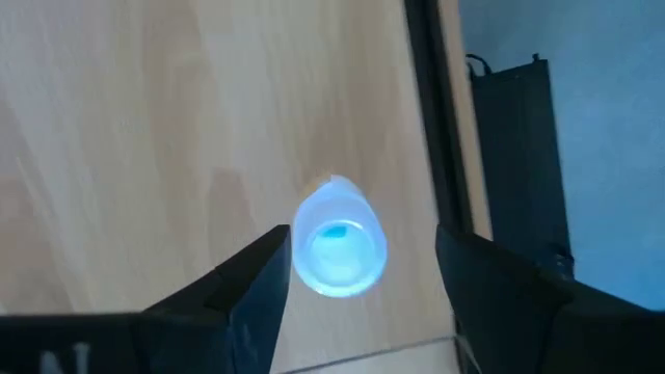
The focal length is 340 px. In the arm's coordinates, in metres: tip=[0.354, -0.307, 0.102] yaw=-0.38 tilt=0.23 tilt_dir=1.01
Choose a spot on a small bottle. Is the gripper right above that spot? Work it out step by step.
Small bottle: pixel (338, 237)
Where the gripper would land: (363, 238)
Gap right in the image: about -0.009 m
Gap up in the image: about 0.000 m
Image right, in the arm's axes = (cos(yaw), sin(yaw)) = (cos(-0.38), sin(-0.38)) = (0.929, -0.371)
Image up, in the arm's axes = (-sin(yaw), cos(yaw)) = (0.371, 0.929)
Move = gap right * image right + gap up * image up = -0.009 * (0.929, -0.371) + 0.000 * (0.371, 0.929) = (-0.008, 0.003) m
Goal = tip + move = (0.354, -0.307) + (-0.008, 0.003) = (0.346, -0.304) m
Length of the move = sqrt((-0.008)^2 + 0.003^2) = 0.009 m
Lined up (within 0.02 m)? 0.009 < 0.02, so yes
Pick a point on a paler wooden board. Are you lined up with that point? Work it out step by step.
Paler wooden board: pixel (185, 105)
Where the gripper would land: (363, 238)
Gap right in the image: about -0.078 m
Gap up in the image: about 0.049 m
Image right, in the arm's axes = (cos(yaw), sin(yaw)) = (cos(-0.38), sin(-0.38)) = (0.929, -0.371)
Image up, in the arm's axes = (-sin(yaw), cos(yaw)) = (0.371, 0.929)
Move = gap right * image right + gap up * image up = -0.078 * (0.929, -0.371) + 0.049 * (0.371, 0.929) = (-0.054, 0.074) m
Goal = tip + move = (0.354, -0.307) + (-0.054, 0.074) = (0.300, -0.233) m
Length of the move = sqrt((-0.054)^2 + 0.074^2) = 0.092 m
Lined up (within 0.02 m)? 0.092 >= 0.02, so no
